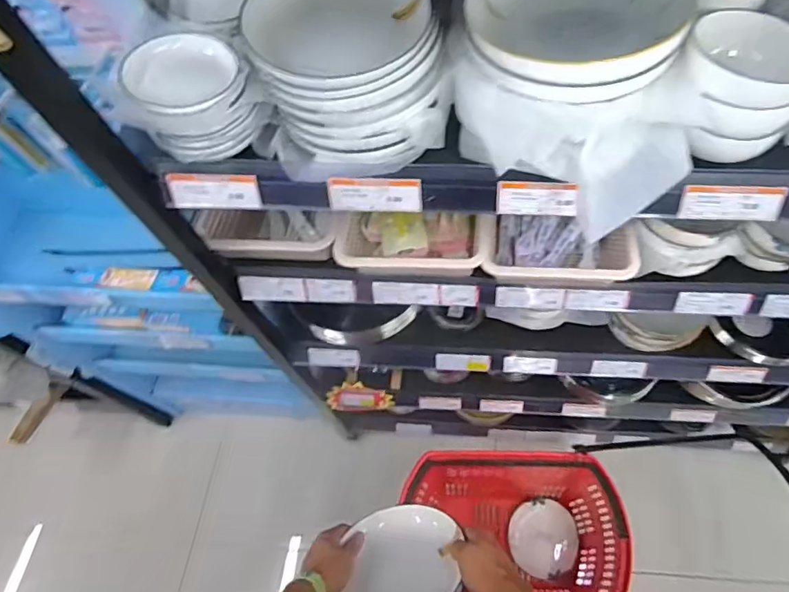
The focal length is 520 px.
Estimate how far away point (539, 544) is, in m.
1.31
